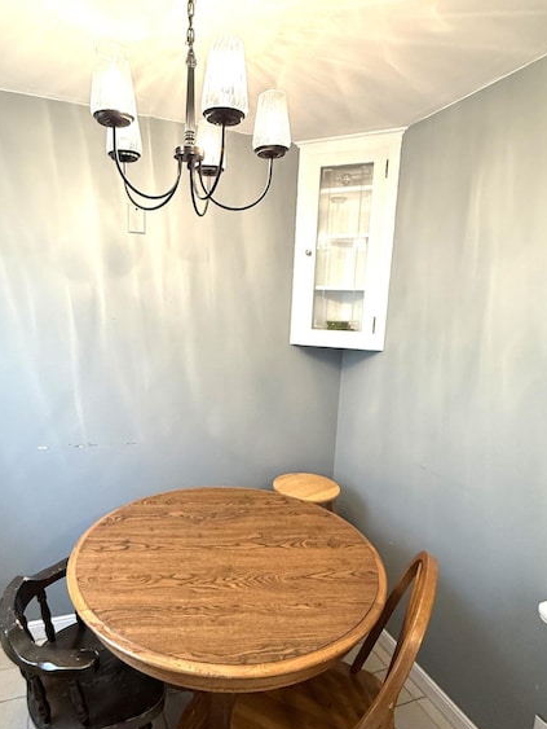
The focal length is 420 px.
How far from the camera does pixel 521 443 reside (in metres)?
1.50

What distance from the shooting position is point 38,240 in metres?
1.67

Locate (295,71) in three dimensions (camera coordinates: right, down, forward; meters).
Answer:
(0.06, -0.98, 1.48)

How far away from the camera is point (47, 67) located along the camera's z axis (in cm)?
141

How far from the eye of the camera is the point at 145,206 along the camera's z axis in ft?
5.97

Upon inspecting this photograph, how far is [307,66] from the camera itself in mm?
1455

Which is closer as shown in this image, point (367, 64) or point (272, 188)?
point (367, 64)

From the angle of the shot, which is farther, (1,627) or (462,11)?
(462,11)

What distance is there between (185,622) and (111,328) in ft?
4.15

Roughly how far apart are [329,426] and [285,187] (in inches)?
49.3

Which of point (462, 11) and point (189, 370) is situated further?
point (189, 370)

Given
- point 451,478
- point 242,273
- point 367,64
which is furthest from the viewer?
point 242,273

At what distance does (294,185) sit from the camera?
83.0 inches

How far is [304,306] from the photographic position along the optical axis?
217cm

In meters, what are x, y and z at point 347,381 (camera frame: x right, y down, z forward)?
(0.37, 0.10, 2.33)

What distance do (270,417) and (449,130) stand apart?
1446mm

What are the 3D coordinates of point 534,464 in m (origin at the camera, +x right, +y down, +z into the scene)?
(0.82, 0.32, 1.47)

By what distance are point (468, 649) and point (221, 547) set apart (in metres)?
1.08

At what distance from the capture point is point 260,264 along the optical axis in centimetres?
210

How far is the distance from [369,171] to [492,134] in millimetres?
569

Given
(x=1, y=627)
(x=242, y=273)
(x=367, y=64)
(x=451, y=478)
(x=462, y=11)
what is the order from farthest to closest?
(x=242, y=273) → (x=451, y=478) → (x=367, y=64) → (x=462, y=11) → (x=1, y=627)

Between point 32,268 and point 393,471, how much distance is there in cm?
183

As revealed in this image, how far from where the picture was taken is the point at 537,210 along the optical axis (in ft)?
4.80
